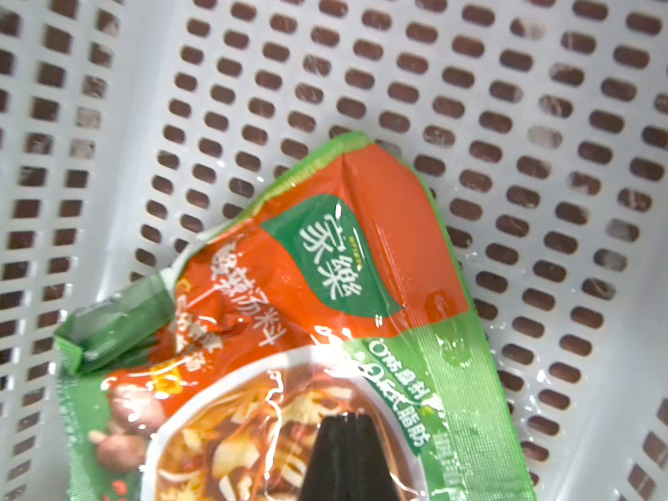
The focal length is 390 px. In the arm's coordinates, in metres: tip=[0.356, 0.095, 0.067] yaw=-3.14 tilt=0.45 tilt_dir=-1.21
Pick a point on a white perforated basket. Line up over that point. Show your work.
White perforated basket: pixel (625, 46)
Going straight down, the gripper lands at: (364, 388)
Offset right in the image ≈ 0.077 m
Offset up in the image ≈ 0.097 m
Image right, in the arm's axes = (cos(yaw), sin(yaw)) = (cos(-3.14), sin(-3.14)) = (-1.000, -0.002)
Image up, in the arm's axes = (-sin(yaw), cos(yaw)) = (0.002, -1.000)
Move = offset right × image right + offset up × image up = 0.077 × (-1.000, -0.002) + 0.097 × (0.002, -1.000) = (-0.077, -0.097) m
New position = tip + move = (0.356, 0.095) + (-0.077, -0.097) = (0.279, -0.002) m
Distance to move = √((-0.077)² + (-0.097)²) = 0.124 m
Lined up before moving (within 0.02 m)? 0.124 ≥ 0.02, so no
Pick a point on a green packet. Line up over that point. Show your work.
Green packet: pixel (306, 316)
Going straight down, the gripper lands at: (364, 388)
Offset right in the image ≈ -0.018 m
Offset up in the image ≈ 0.019 m
Image right, in the arm's axes = (cos(yaw), sin(yaw)) = (cos(-3.14), sin(-3.14)) = (-1.000, -0.002)
Image up, in the arm's axes = (-sin(yaw), cos(yaw)) = (0.002, -1.000)
Move = offset right × image right + offset up × image up = -0.018 × (-1.000, -0.002) + 0.019 × (0.002, -1.000) = (0.018, -0.019) m
New position = tip + move = (0.356, 0.095) + (0.018, -0.019) = (0.374, 0.076) m
Distance to move = √(0.018² + (-0.019)²) = 0.026 m
Lined up before moving (within 0.02 m)? 0.026 ≥ 0.02, so no
